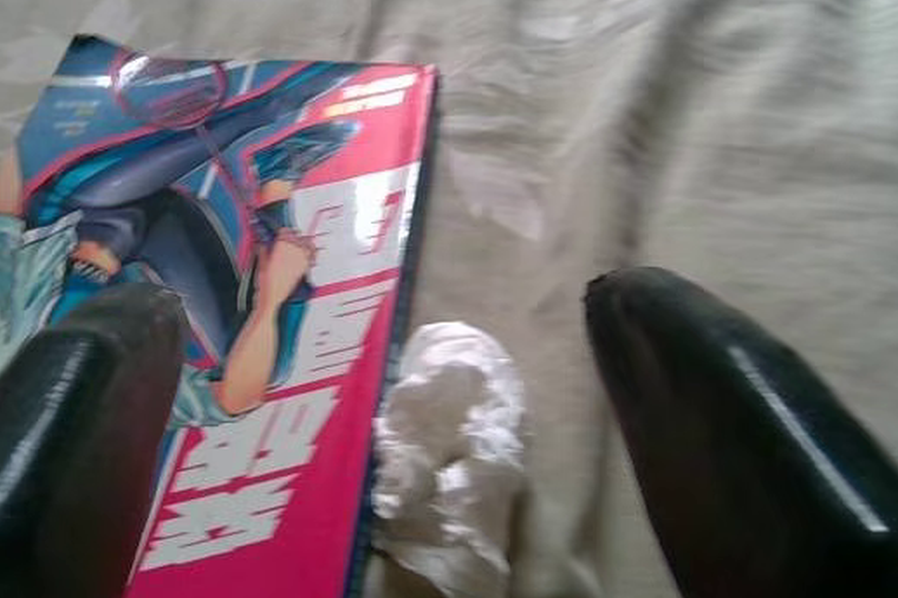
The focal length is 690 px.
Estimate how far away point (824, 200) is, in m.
0.216
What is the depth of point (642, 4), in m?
0.272
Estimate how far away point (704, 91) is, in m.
0.244
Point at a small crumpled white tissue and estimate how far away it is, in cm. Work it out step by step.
Pixel: (455, 448)
Endpoints: (443, 594), (454, 323)
Size in the image = √((454 - 443)² + (594 - 323)²) = 271 px
Actual size ≈ 6.3 cm
Depth = focal length · actual size / size in the image = 690 · 6.3 / 271 = 16.0 cm
